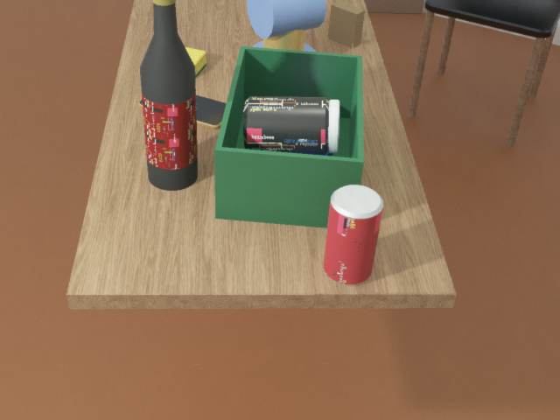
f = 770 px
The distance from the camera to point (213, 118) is 51.0 in.
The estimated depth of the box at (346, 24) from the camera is 59.6 in.
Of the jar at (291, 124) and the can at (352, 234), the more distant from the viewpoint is the jar.
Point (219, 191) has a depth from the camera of 42.3 in.
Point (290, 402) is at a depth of 74.4 in.
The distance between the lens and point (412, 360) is 79.2 in.
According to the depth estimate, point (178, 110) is 42.0 in from the camera.
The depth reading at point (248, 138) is 43.9 in.
